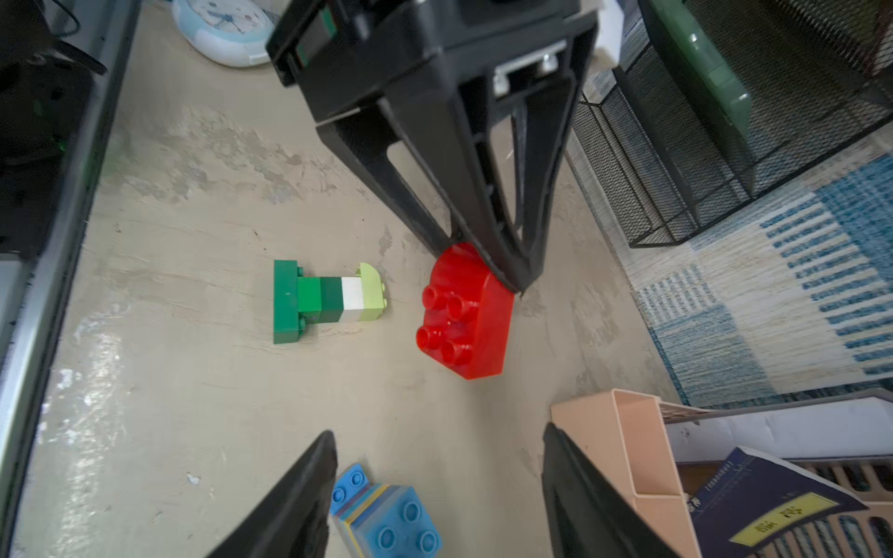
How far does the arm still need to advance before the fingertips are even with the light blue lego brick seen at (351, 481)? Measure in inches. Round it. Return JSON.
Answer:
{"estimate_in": 4}
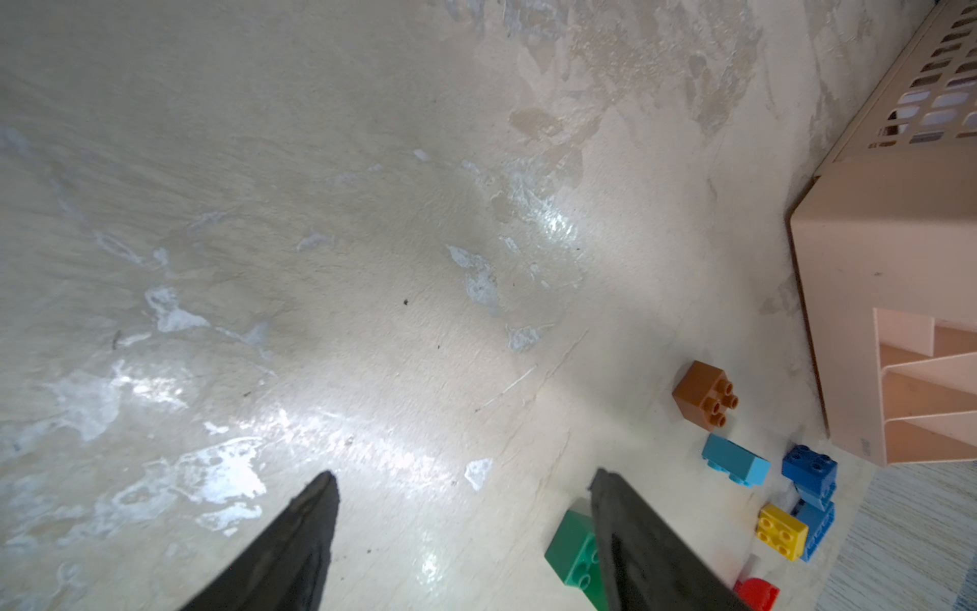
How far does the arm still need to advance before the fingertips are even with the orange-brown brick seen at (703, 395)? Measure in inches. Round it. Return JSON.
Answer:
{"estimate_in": 4}
